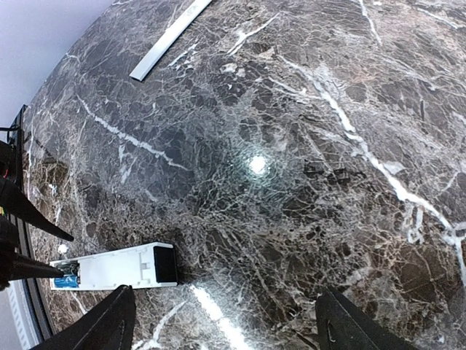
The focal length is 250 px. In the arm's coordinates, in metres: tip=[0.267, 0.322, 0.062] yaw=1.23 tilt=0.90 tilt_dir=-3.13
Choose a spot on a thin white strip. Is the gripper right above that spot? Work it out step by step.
Thin white strip: pixel (172, 36)
Spot straight below the gripper: (261, 291)
Offset right in the image ≈ -0.090 m
Offset up in the image ≈ 0.266 m
Image right, in the arm's axes = (cos(yaw), sin(yaw)) = (cos(1.23), sin(1.23)) = (0.334, 0.942)
Image up, in the arm's axes = (-sin(yaw), cos(yaw)) = (-0.942, 0.334)
Move = offset right × image right + offset up × image up = -0.090 × (0.334, 0.942) + 0.266 × (-0.942, 0.334) = (-0.281, 0.004) m
Target = tip + move = (0.267, 0.322) + (-0.281, 0.004) = (-0.014, 0.326) m
Distance to move = √((-0.281)² + 0.004²) = 0.281 m
Lined up (within 0.02 m)? 0.281 ≥ 0.02, so no
